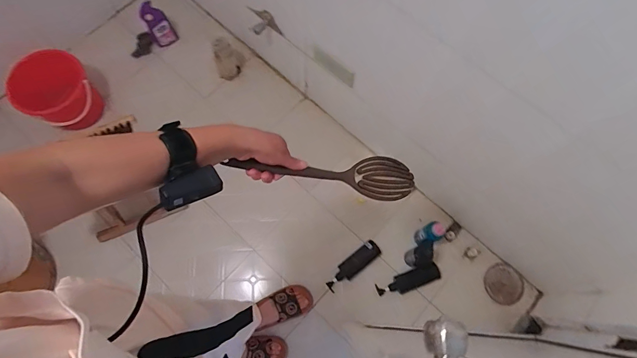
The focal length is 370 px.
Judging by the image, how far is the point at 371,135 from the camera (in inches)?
55.61

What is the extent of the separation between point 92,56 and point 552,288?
1.904 metres

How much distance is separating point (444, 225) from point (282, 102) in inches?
31.82

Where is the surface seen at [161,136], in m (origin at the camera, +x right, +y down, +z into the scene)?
(-0.184, -0.049, 0.442)

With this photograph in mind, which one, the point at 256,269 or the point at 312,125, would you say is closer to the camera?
the point at 256,269

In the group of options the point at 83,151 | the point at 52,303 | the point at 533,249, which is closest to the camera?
the point at 52,303

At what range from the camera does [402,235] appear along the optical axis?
4.464 ft

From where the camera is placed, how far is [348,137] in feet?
4.922

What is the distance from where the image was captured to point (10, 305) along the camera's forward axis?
248 mm

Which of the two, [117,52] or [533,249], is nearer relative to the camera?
[533,249]

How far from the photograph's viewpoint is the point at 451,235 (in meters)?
1.390

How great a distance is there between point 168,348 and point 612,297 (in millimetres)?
1145

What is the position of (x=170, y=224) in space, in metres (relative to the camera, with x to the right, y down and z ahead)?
(-0.527, 0.163, 1.346)

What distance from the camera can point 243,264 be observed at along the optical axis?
4.547 ft

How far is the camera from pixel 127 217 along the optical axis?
1299mm

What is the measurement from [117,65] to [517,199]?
156.3 cm

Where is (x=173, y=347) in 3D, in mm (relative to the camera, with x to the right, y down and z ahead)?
(-165, 192, 434)

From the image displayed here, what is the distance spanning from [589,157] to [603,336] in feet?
1.659

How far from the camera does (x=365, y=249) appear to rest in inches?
53.07

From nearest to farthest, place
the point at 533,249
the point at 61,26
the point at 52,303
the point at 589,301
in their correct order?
the point at 52,303
the point at 589,301
the point at 533,249
the point at 61,26

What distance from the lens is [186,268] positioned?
1359 millimetres

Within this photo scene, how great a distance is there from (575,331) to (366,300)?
0.628 m

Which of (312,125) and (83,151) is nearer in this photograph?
(83,151)
